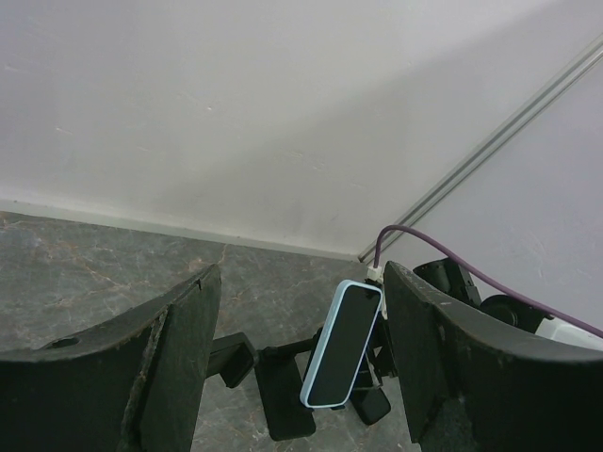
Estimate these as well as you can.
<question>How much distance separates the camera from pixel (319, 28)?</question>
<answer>44.9 cm</answer>
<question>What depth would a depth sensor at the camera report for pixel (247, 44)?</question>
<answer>42.6 cm</answer>
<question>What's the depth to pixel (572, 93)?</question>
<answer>71.6 cm</answer>
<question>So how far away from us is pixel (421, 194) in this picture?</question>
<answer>86.7 cm</answer>
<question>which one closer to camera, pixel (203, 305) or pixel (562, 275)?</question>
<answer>pixel (203, 305)</answer>
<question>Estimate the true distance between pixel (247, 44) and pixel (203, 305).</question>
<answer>38.8 cm</answer>
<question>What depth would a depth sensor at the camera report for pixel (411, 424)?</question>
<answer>11.3 cm</answer>
